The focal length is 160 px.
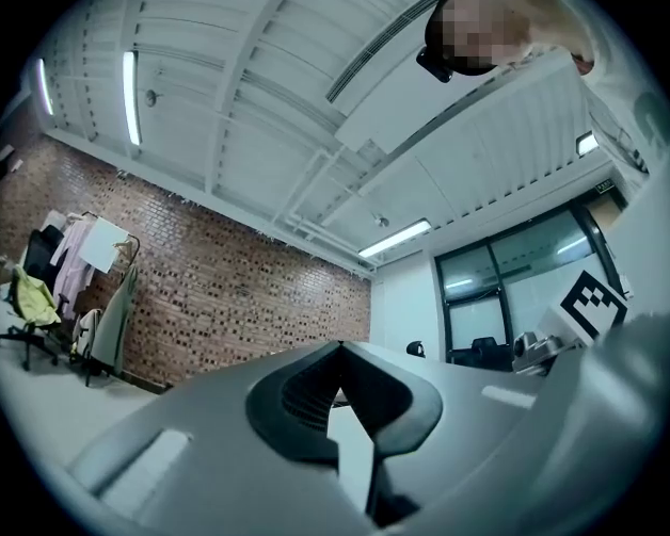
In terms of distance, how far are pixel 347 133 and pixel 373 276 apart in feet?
8.936

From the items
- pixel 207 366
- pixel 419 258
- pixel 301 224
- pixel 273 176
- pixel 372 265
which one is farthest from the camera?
pixel 372 265

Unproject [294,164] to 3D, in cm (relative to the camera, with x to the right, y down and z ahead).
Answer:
(-49.6, -127.5, 174.4)

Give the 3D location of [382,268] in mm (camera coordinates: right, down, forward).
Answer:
(1020, 1, 3367)

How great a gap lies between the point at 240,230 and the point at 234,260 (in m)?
0.474

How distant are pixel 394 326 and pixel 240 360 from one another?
95.56 inches

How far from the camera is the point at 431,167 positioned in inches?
60.32

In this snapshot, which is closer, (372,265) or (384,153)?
(384,153)

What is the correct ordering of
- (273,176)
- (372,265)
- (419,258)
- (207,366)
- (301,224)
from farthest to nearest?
(372,265) → (419,258) → (301,224) → (273,176) → (207,366)

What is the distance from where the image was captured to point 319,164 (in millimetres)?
1706

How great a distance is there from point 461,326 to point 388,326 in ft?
4.019

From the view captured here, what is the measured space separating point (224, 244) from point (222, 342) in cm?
126.8

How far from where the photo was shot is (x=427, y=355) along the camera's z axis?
2025 millimetres

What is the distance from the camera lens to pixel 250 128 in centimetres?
131.3

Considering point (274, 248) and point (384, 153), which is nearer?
point (384, 153)

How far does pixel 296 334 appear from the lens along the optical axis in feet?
7.186

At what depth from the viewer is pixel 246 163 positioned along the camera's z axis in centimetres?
172.8

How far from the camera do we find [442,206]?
78.29 inches

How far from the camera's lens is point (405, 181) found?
1769 millimetres

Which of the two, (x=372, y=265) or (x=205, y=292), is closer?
(x=205, y=292)

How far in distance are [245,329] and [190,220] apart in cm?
166.1

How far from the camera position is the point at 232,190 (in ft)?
6.992

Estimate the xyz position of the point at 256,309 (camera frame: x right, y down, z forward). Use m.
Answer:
(-1.034, 0.552, 1.970)
